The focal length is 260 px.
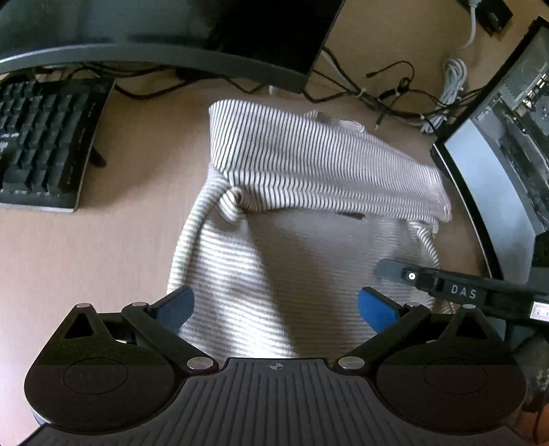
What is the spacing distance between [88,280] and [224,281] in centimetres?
10.4

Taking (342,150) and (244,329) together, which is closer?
(244,329)

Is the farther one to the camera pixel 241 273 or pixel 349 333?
pixel 349 333

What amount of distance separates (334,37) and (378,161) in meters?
0.217

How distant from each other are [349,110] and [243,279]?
13.56 inches

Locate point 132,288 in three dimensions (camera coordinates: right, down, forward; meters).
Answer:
(-0.101, 0.044, 0.160)

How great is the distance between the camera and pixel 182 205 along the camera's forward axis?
20.7 cm

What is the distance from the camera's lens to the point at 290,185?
0.209 metres

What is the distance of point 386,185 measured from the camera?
0.269 metres

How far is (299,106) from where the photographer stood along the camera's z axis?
1.123 feet

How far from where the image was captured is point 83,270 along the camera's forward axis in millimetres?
150

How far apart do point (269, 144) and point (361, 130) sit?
0.137 meters

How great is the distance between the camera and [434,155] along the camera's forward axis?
16.96 inches

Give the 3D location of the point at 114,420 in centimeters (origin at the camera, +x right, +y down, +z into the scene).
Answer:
(-3.3, 4.0, 3.4)

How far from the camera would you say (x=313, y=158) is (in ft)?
0.842

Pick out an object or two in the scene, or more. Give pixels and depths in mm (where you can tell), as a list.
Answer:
- dark curved panel (171, 28): 137 mm
- keyboard (41, 144)
- table (86, 247): 159 mm
- coiled white cable (450, 89)

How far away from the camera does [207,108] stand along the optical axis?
27.8cm

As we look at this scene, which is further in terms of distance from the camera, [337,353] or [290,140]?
[290,140]
